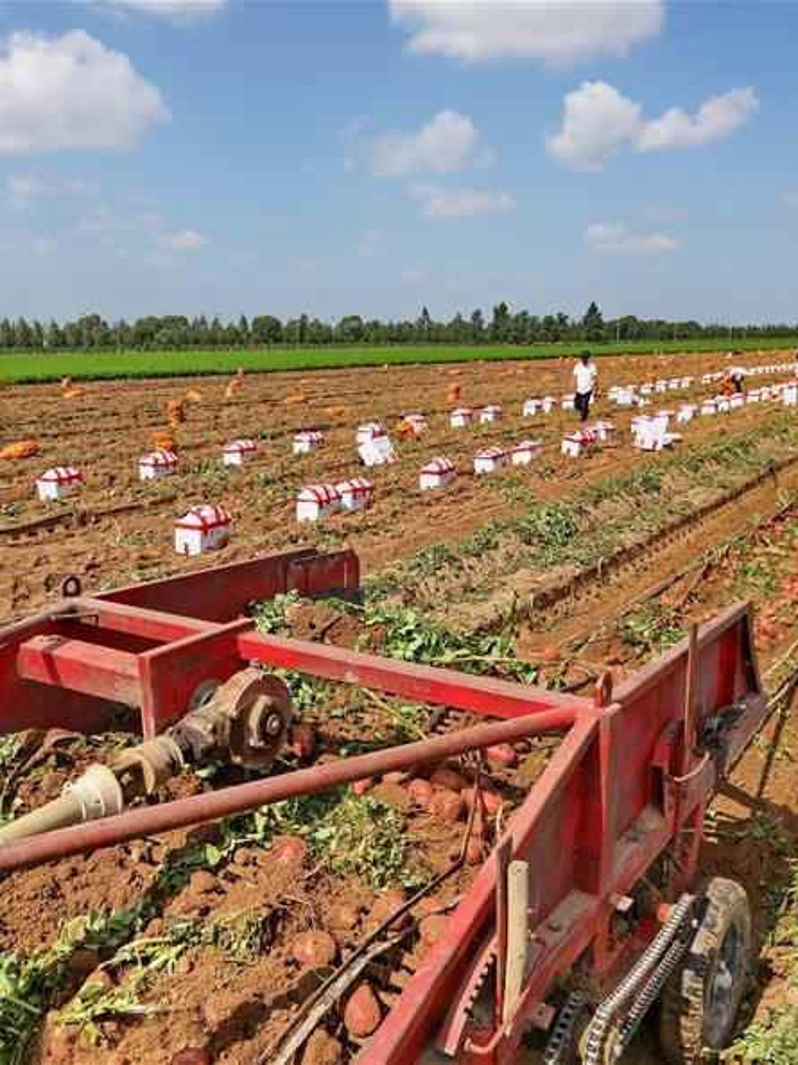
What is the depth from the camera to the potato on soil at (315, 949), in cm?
297.1
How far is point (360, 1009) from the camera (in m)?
2.689
